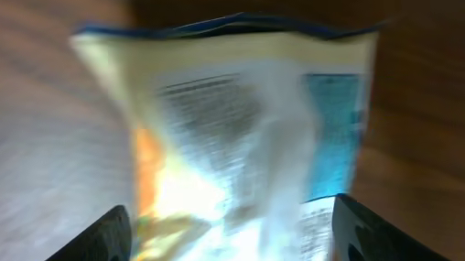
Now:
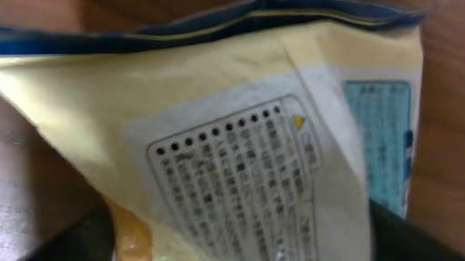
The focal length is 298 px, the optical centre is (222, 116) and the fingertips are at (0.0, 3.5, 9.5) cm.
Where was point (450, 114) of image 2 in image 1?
[420, 106]
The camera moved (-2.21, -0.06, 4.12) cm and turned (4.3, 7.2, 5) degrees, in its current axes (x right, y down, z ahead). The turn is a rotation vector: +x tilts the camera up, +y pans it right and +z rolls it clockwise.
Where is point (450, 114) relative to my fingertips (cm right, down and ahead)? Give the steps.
In image 1: (420, 106)
Lens distortion: small
Corrected for the turn = (420, 106) rotated by (-4.3, -7.2, -5) degrees = (369, 114)
Parallax in x = 369 − 450 = -81 px
Pixels from centre = 369 − 222 = 147 px
Depth = (focal length × move right − pixels from centre × move ahead) / parallax = (298 × (-2.21) − 147 × 4.12) / (-81) = (-658.58 − 605.64) / (-81) = -1264.22 / (-81) = 15.6 cm
Right of the camera ≈ 12.1 cm
Down from the camera ≈ -0.1 cm
Offset = (right, down, depth) − fingertips = (12.1, -0.1, 15.6) − (0.0, 3.5, 9.5) = (12.1, -3.6, 6.1) cm
Would closing now pinch that exact spot? no
